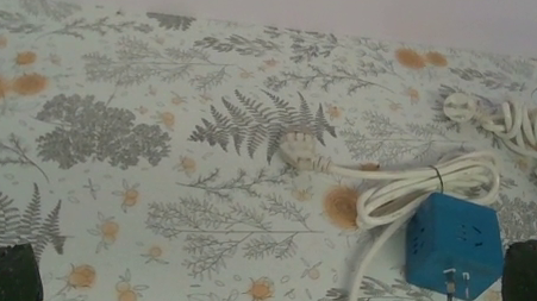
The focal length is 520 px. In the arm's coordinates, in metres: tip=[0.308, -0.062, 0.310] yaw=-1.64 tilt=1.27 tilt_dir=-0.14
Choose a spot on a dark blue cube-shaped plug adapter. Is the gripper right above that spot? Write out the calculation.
Dark blue cube-shaped plug adapter: pixel (454, 232)
Going straight down, the gripper lands: below the image
Gap right in the image ≈ 0.208 m
Gap up in the image ≈ 0.177 m
Image right, in the arm's axes = (cos(yaw), sin(yaw)) = (cos(-1.64), sin(-1.64)) = (-0.069, -0.998)
Image up, in the arm's axes = (-sin(yaw), cos(yaw)) = (0.998, -0.069)
Move = gap right · image right + gap up · image up = 0.208 · (-0.069, -0.998) + 0.177 · (0.998, -0.069) = (0.162, -0.220) m
Target = tip + move = (0.308, -0.062) + (0.162, -0.220) = (0.470, -0.282) m
Length of the move = √(0.162² + (-0.220)²) = 0.273 m
Lined up (within 0.02 m)? 0.273 ≥ 0.02, so no
